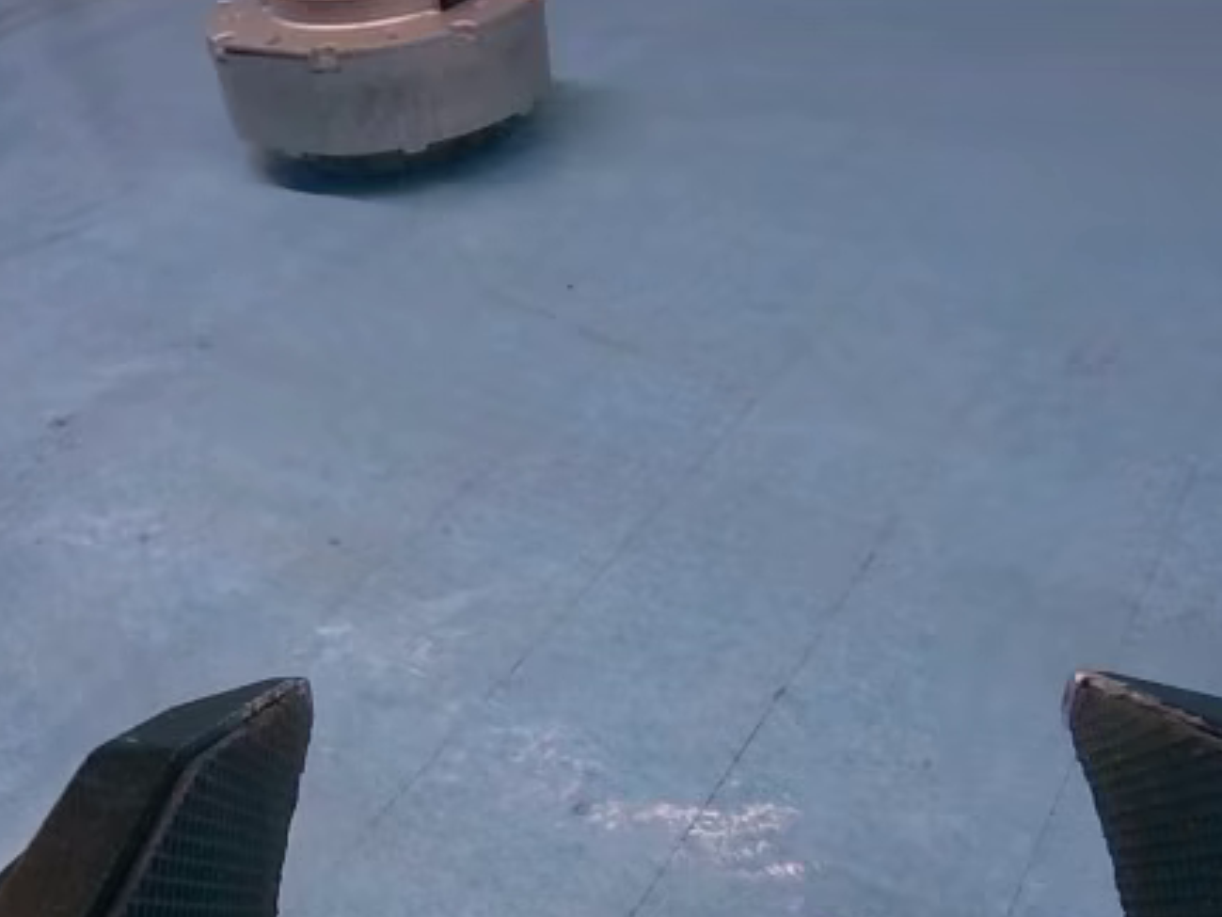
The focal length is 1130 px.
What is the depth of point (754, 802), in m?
0.154
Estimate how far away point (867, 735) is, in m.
0.161
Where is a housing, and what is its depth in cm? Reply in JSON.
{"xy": [382, 55], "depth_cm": 29.3}
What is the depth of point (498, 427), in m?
0.231
